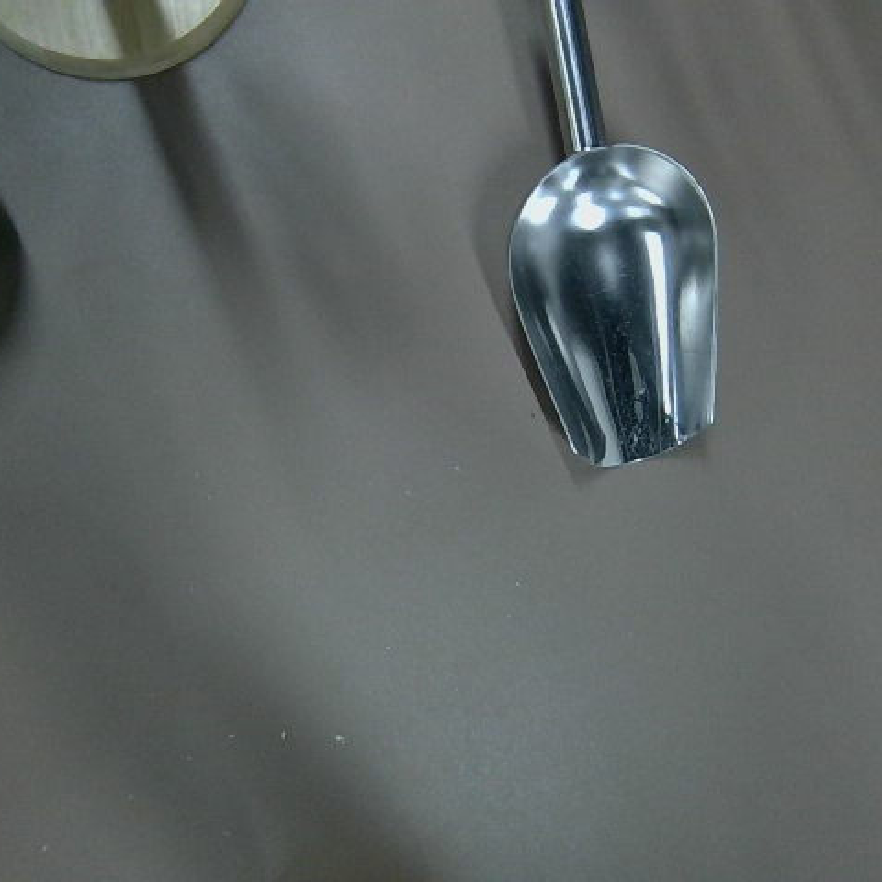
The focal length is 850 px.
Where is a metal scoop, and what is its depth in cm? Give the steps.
Location: (614, 265)
Endpoints: (513, 233), (713, 233)
Apparent span = 713 - 513 = 200 px
Real span ~ 9.1 cm
Depth = focal length * real span / apparent span = 850 * 9.1 / 200 = 38.7 cm
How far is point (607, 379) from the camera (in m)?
0.396
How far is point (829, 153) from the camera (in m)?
0.425
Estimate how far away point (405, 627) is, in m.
0.410
